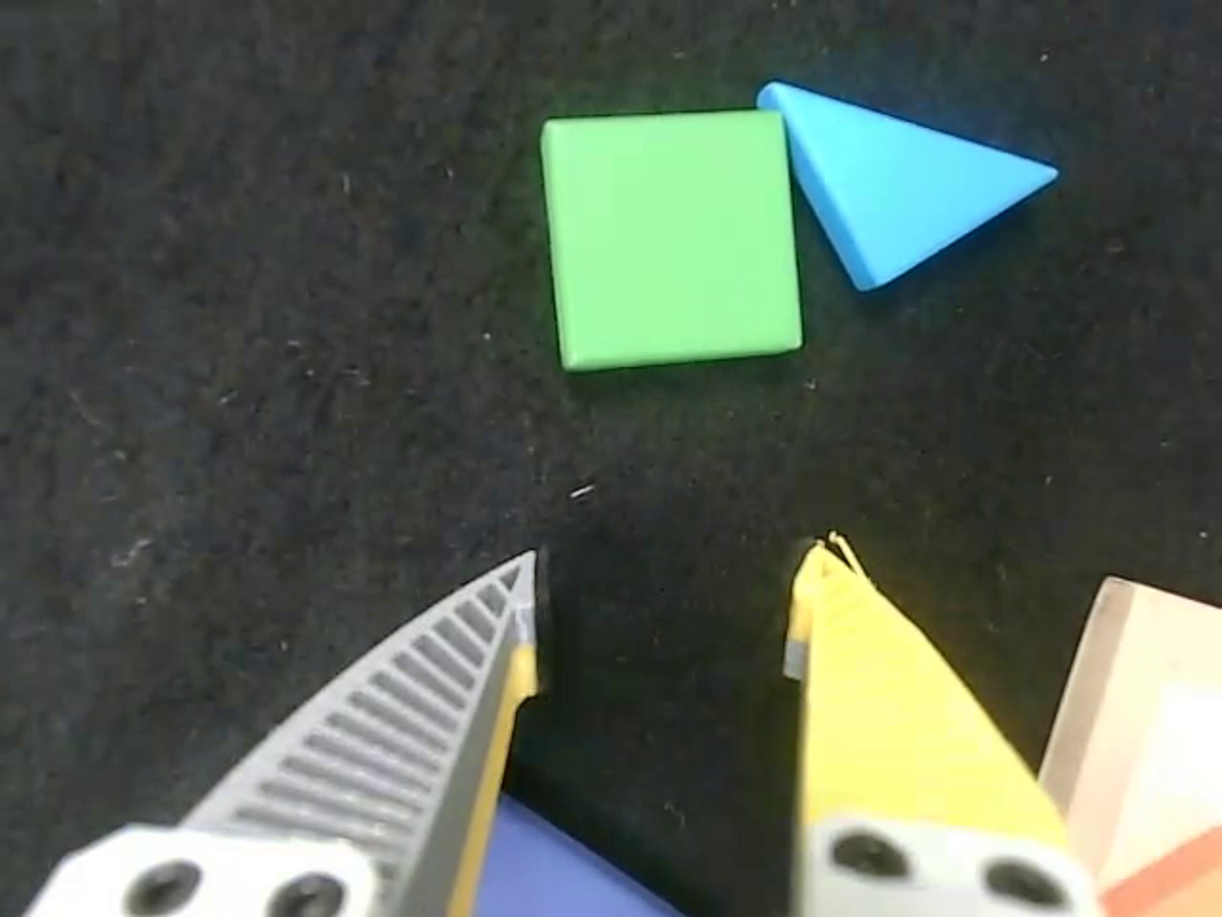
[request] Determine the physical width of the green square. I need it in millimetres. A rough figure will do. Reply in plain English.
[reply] It's about 36 mm across.
